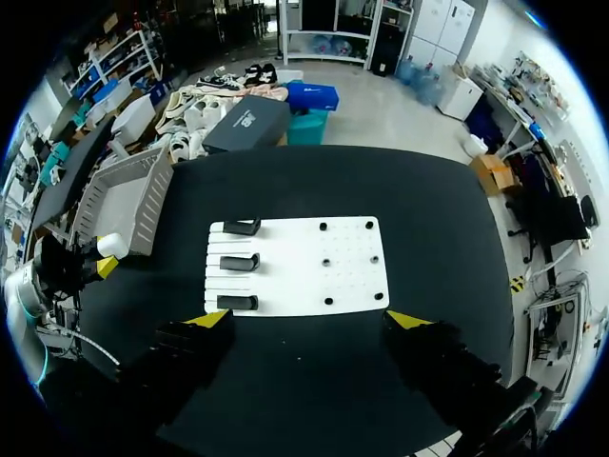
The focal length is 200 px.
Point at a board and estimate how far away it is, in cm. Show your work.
Pixel: (295, 268)
Edge pixels: (293, 218), (297, 316)
Span in pixels = sqrt((297 - 293)**2 + (316 - 218)**2) = 98 px
Real span ~ 16.0 cm
Depth = focal length * real span / span in pixels = 200 * 16.0 / 98 = 32.7 cm
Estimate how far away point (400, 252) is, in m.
0.33
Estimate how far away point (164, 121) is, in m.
0.73
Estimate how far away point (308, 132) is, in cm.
110.9
